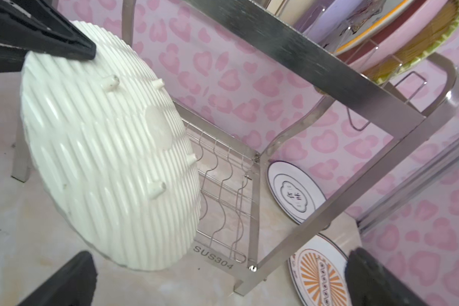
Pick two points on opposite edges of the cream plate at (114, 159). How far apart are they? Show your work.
True size ≈ 12.6 cm
Edges: (66, 59), (168, 266)
Size in the image = √((168 − 66)² + (266 − 59)²) = 231 px
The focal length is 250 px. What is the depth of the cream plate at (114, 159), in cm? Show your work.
Distance = focal length × true size / size in the image = 250 × 12.6 / 231 = 13.6 cm
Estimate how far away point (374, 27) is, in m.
0.22
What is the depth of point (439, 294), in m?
0.52
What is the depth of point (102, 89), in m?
0.15
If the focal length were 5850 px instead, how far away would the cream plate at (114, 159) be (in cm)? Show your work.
Distance = focal length × true size / size in the image = 5850 × 12.6 / 231 = 319.1 cm
